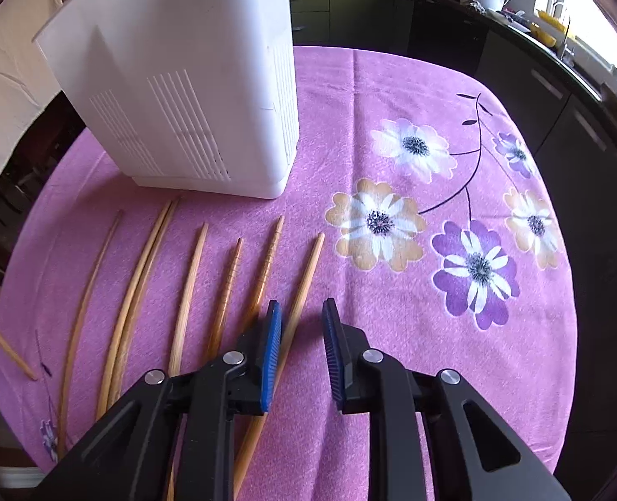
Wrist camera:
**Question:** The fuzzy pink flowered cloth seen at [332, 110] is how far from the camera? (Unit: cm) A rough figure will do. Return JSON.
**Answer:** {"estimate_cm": 20}

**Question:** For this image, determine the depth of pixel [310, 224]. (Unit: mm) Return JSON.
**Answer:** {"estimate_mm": 153}

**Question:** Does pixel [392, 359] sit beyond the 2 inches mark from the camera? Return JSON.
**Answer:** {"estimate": true}

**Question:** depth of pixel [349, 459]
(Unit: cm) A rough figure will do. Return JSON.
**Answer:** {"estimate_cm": 10}

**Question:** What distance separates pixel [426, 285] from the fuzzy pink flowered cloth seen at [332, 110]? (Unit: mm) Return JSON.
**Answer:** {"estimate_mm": 165}

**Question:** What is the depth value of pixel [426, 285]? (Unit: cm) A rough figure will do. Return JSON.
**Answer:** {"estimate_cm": 13}

